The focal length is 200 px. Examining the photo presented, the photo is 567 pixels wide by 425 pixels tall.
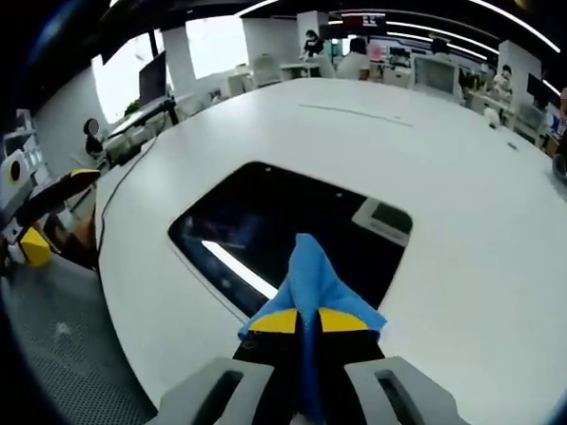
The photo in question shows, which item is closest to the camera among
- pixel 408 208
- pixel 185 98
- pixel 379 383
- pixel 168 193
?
pixel 379 383

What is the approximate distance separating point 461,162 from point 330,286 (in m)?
0.320

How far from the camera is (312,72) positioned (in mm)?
3083

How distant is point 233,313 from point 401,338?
124mm

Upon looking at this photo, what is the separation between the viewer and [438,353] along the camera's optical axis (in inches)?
3.24

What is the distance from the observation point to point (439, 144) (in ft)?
0.913

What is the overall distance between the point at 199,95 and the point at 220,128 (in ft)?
16.093

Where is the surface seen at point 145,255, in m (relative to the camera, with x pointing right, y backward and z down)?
(-0.165, -0.194, 0.048)

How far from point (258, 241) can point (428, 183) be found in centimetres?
21.5

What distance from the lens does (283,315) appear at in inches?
3.72

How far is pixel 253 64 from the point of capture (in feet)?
9.083

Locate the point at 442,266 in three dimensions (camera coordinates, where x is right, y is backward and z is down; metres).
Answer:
(0.136, -0.129, 0.046)

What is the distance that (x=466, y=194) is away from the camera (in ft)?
0.593

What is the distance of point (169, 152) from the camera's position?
0.417 m

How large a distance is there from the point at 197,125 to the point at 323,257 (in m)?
0.593

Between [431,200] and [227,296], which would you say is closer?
[227,296]

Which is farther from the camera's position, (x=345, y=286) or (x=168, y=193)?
(x=168, y=193)

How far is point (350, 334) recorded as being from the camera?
0.072m

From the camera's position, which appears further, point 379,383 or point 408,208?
point 408,208

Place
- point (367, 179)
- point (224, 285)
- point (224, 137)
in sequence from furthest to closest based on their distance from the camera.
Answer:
point (224, 137) > point (367, 179) > point (224, 285)

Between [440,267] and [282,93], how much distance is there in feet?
2.482

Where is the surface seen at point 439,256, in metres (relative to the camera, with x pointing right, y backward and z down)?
(0.137, -0.137, 0.038)

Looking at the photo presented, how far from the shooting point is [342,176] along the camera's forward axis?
234 millimetres
